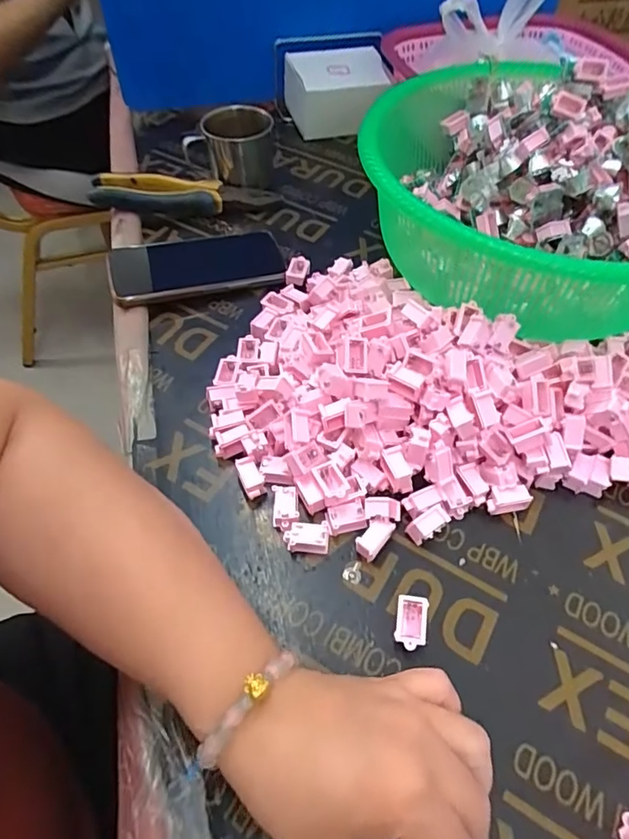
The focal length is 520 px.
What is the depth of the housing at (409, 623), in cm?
31.7
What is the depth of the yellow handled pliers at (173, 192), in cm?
55.1
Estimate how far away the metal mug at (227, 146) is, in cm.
57.4
